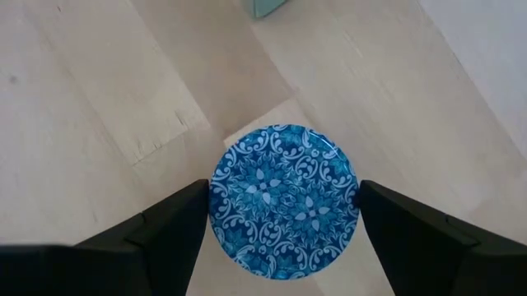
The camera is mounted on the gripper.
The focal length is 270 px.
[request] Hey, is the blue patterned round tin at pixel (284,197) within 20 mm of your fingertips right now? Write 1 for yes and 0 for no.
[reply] 1
